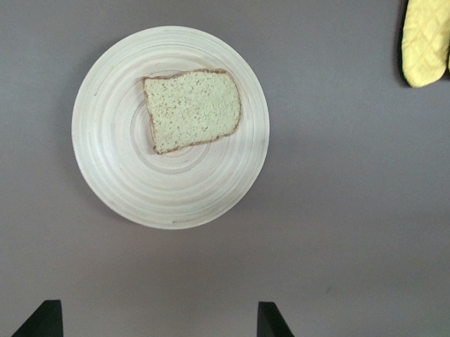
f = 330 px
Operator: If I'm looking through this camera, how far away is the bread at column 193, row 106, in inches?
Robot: 20.1 inches.
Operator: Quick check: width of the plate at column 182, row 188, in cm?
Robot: 30.4 centimeters.
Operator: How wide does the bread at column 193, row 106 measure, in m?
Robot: 0.142 meters.
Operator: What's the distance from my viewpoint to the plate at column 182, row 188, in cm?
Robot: 55.3 centimeters.
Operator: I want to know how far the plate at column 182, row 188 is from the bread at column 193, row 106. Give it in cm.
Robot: 13.4 centimeters.
